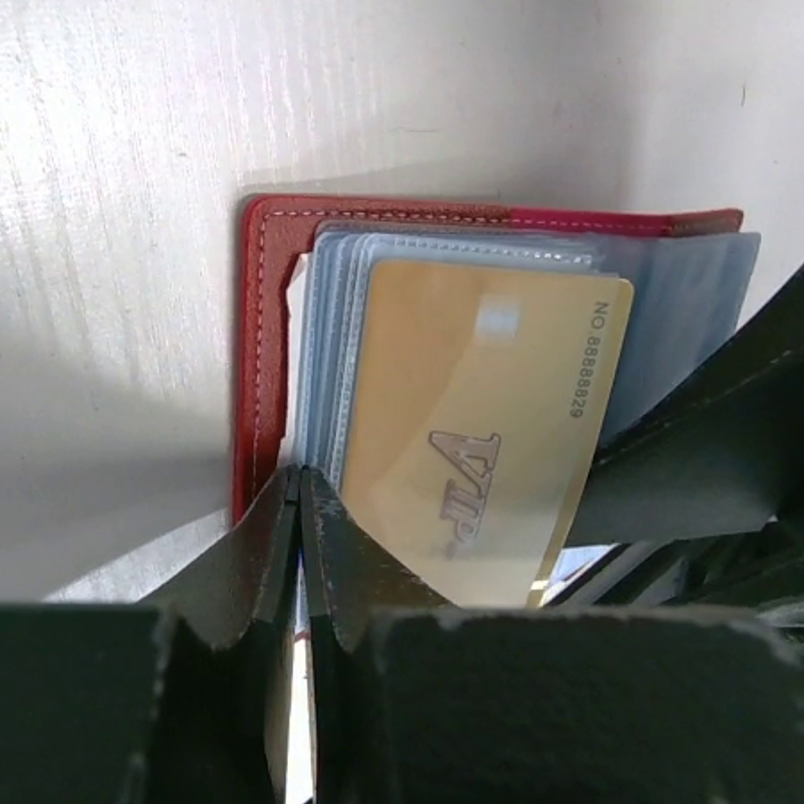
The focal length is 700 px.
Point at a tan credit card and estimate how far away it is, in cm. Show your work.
Location: (488, 363)
Edges: (352, 414), (593, 449)
Size in pixels = sqrt((593 - 352)^2 + (449 - 414)^2) = 244 px
Real size ≈ 5.2 cm
Depth = focal length * real size / size in pixels = 700 * 5.2 / 244 = 14.9 cm
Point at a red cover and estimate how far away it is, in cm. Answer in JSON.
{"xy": [277, 224], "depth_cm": 12.8}
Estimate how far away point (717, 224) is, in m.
0.16
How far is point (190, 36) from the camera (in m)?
0.11
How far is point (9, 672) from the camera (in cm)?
3.1
